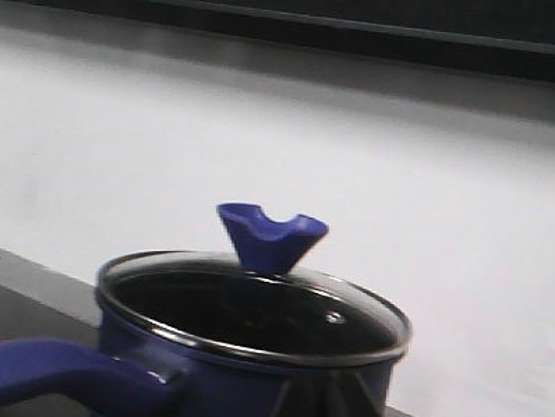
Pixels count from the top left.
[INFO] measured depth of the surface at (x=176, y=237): 30.2 inches
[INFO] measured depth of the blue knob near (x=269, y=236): 13.8 inches
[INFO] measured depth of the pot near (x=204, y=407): 11.7 inches
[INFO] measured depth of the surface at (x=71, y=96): 33.2 inches
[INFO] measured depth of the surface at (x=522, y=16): 20.3 inches
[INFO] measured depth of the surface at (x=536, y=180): 21.8 inches
